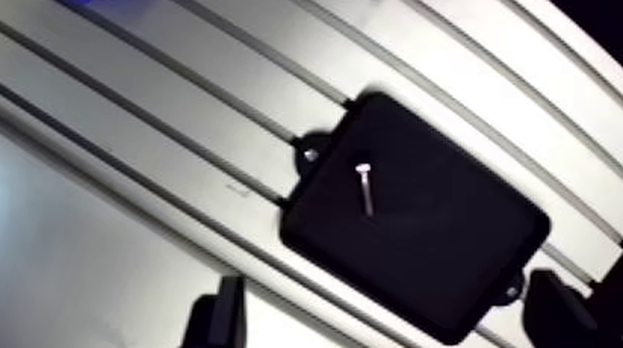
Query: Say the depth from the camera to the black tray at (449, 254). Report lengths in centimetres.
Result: ~49.6 centimetres
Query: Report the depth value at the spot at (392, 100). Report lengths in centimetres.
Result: ~45.7 centimetres
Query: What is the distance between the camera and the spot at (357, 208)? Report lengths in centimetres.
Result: ~48.5 centimetres
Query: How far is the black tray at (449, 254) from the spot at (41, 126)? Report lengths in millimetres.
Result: ~377 millimetres
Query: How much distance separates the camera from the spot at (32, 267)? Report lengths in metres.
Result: ~0.493 metres
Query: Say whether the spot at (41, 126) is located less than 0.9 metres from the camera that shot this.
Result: yep
